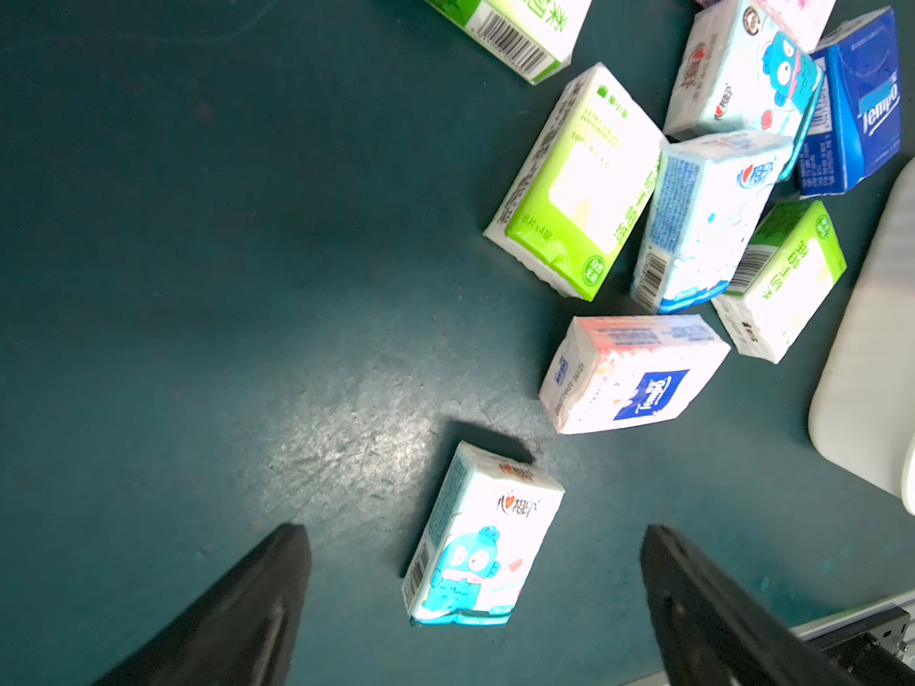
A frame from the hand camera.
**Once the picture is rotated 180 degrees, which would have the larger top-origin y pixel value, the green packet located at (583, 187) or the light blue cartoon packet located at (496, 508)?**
the green packet

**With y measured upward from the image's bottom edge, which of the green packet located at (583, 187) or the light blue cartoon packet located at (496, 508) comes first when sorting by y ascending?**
the light blue cartoon packet

